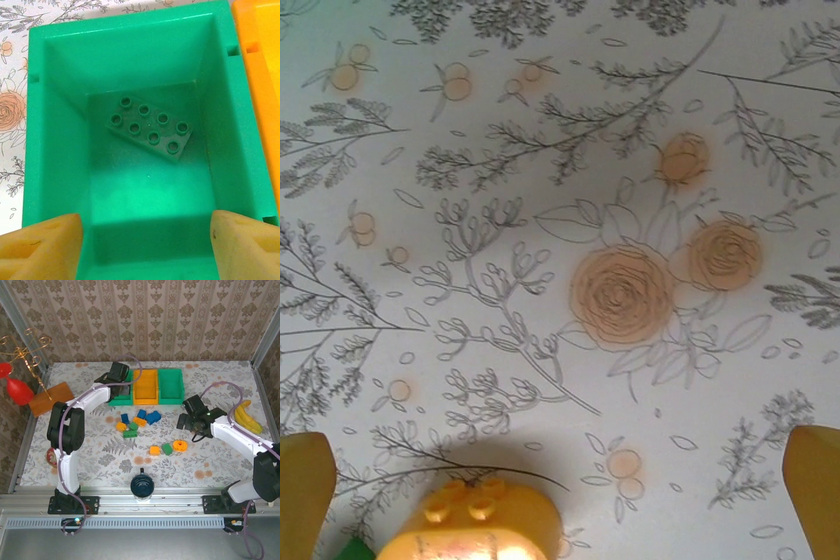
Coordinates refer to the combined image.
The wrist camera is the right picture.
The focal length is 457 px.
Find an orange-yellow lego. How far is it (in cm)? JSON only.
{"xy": [478, 527], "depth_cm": 15.1}
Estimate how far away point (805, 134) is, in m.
0.167
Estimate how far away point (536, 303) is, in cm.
17.8
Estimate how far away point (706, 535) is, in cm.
17.3
